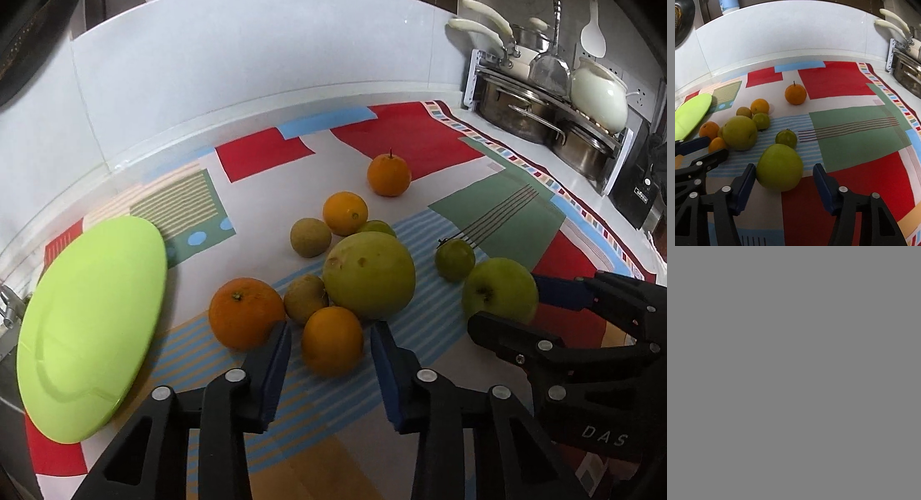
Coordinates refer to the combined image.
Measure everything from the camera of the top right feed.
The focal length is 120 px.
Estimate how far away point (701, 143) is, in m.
0.14
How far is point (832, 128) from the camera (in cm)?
17.3
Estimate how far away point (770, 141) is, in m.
0.17
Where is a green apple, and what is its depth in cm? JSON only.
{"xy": [780, 167], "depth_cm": 10.1}
